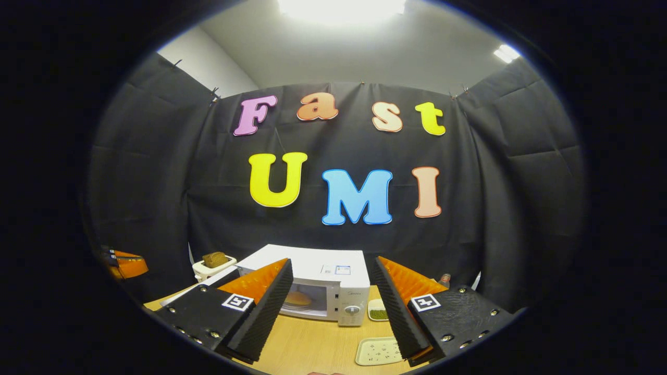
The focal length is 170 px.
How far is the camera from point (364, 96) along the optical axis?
2.789 ft

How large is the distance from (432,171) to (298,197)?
723 millimetres

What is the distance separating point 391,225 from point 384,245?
11.8cm

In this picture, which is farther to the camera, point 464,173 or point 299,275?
point 464,173

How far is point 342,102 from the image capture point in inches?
33.08

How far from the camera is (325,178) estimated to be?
0.80 meters

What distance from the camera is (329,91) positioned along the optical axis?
2.815ft

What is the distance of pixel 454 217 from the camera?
73.6 cm

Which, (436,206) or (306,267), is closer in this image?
(306,267)

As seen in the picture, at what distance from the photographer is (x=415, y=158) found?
2.613 feet

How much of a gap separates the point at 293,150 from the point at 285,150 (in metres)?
0.05

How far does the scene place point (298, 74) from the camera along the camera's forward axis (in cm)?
162.0

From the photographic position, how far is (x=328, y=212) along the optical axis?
2.591 feet

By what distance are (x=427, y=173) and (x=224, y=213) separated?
112.3 centimetres

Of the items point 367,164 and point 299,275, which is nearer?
point 299,275

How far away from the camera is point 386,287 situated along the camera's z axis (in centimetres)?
9.8

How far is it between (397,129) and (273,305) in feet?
3.14

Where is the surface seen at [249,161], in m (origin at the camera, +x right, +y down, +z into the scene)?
(-0.447, -0.177, 0.790)

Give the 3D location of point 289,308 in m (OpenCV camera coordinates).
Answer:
(-0.155, 0.459, 0.424)

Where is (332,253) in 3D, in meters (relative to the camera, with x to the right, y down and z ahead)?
(-0.006, 0.263, 0.580)

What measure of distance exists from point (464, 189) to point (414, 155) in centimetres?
36.9
